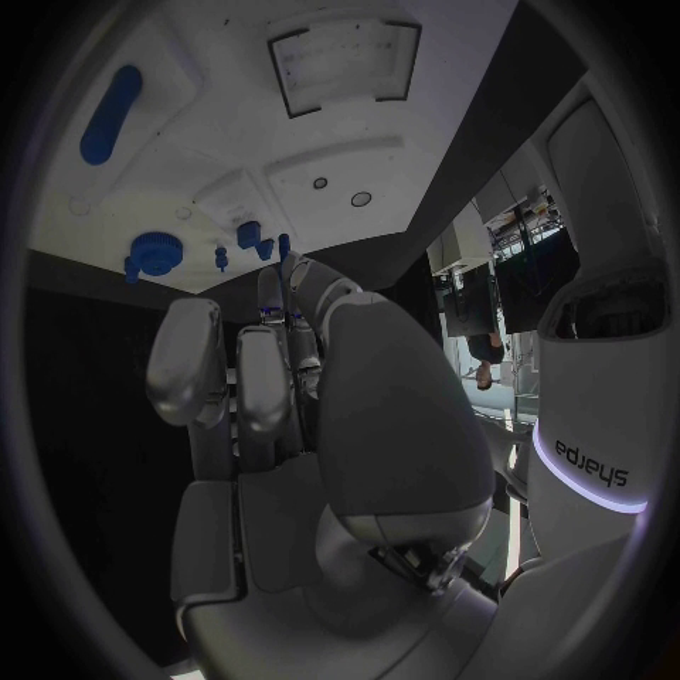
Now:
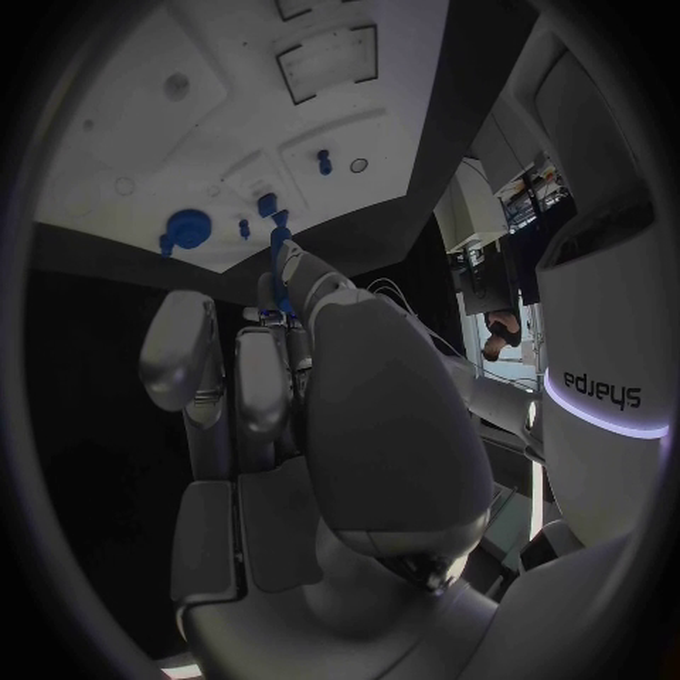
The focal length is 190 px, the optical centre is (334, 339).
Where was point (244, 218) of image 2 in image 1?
[221, 246]
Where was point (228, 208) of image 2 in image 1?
[203, 233]
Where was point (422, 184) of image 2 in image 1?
[424, 222]
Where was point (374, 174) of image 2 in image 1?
[375, 209]
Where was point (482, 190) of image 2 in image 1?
[472, 219]
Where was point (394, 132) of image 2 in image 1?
[406, 167]
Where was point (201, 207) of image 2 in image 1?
[170, 230]
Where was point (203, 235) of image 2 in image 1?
[173, 262]
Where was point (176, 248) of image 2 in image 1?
[142, 274]
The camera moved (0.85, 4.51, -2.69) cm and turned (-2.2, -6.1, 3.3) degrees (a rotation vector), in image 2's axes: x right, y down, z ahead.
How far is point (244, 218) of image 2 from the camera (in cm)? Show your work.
In image 1: (221, 246)
Lens distortion: too large to triangulate
Estimated depth ≈ 22.7 cm
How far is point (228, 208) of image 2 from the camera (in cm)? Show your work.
In image 1: (203, 233)
Lens distortion: too large to triangulate
Estimated depth ≈ 20.0 cm
